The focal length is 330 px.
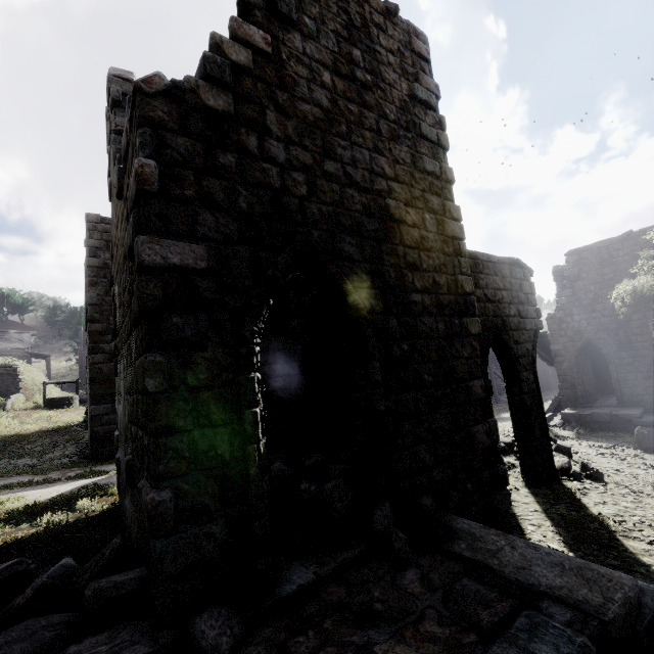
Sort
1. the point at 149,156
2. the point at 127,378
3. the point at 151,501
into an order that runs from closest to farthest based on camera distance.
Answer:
the point at 151,501
the point at 149,156
the point at 127,378

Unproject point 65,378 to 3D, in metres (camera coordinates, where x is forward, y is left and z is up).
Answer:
(52.22, 41.69, -8.24)

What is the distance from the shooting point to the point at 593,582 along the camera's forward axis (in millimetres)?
3195

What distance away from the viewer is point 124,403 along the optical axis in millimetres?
5715

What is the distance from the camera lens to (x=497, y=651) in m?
2.53

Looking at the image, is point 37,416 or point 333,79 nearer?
point 333,79

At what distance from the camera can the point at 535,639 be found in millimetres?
2602

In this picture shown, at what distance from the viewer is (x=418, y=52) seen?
717 cm

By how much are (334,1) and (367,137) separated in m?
2.58

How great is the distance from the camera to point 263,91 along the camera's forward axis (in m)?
4.58

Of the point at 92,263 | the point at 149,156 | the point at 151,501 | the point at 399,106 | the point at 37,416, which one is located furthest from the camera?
the point at 37,416

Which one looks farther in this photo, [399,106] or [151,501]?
[399,106]

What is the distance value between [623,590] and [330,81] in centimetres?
747

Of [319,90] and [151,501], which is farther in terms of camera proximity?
[319,90]

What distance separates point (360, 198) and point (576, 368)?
72.3 feet

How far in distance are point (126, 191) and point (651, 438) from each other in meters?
18.9

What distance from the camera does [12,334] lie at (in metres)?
43.6

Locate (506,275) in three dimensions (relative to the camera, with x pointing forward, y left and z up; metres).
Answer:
(10.25, -5.62, 1.62)

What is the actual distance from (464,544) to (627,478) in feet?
30.9

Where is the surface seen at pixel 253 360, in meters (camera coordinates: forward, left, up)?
(3.79, 0.85, -0.39)

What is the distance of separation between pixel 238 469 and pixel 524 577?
3.17 metres

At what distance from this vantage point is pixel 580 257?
20.4 m

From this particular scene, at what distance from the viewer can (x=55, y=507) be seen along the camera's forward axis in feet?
24.8
